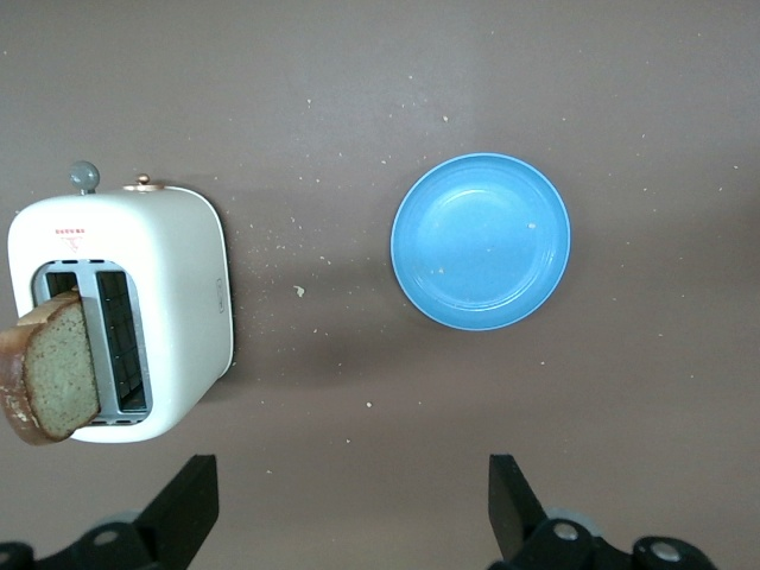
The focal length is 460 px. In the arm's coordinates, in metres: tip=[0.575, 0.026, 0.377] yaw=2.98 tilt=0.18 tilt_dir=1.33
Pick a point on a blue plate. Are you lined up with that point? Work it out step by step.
Blue plate: at (481, 226)
Where the gripper would land: (378, 256)
Gap right in the image ≈ 0.117 m
Gap up in the image ≈ 0.032 m
Image right, in the arm's axes = (cos(yaw), sin(yaw)) = (cos(2.98), sin(2.98)) = (-0.987, 0.161)
Image up, in the arm's axes = (-sin(yaw), cos(yaw)) = (-0.161, -0.987)
Move = gap right × image right + gap up × image up = 0.117 × (-0.987, 0.161) + 0.032 × (-0.161, -0.987) = (-0.121, -0.013) m
Target = tip + move = (0.575, 0.026) + (-0.121, -0.013) = (0.454, 0.013) m
Length of the move = √((-0.121)² + (-0.013)²) = 0.122 m
Lined up (within 0.02 m)? 0.122 ≥ 0.02, so no
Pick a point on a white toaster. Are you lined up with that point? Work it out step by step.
White toaster: at (140, 246)
Where the gripper would land: (378, 256)
Gap right in the image ≈ -0.189 m
Gap up in the image ≈ 0.044 m
Image right, in the arm's axes = (cos(yaw), sin(yaw)) = (cos(2.98), sin(2.98)) = (-0.987, 0.161)
Image up, in the arm's axes = (-sin(yaw), cos(yaw)) = (-0.161, -0.987)
Move = gap right × image right + gap up × image up = -0.189 × (-0.987, 0.161) + 0.044 × (-0.161, -0.987) = (0.179, -0.074) m
Target = tip + move = (0.575, 0.026) + (0.179, -0.074) = (0.754, -0.048) m
Length of the move = √(0.179² + (-0.074)²) = 0.194 m
Lined up (within 0.02 m)? 0.194 ≥ 0.02, so no
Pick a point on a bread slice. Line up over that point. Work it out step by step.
Bread slice: at (49, 388)
Where the gripper would land: (378, 256)
Gap right in the image ≈ -0.247 m
Gap up in the image ≈ -0.056 m
Image right, in the arm's axes = (cos(yaw), sin(yaw)) = (cos(2.98), sin(2.98)) = (-0.987, 0.161)
Image up, in the arm's axes = (-sin(yaw), cos(yaw)) = (-0.161, -0.987)
Move = gap right × image right + gap up × image up = -0.247 × (-0.987, 0.161) + (-0.056) × (-0.161, -0.987) = (0.253, 0.016) m
Target = tip + move = (0.575, 0.026) + (0.253, 0.016) = (0.828, 0.042) m
Length of the move = √(0.253² + 0.016²) = 0.254 m
Already lined up (within 0.02 m)? 0.254 ≥ 0.02, so no
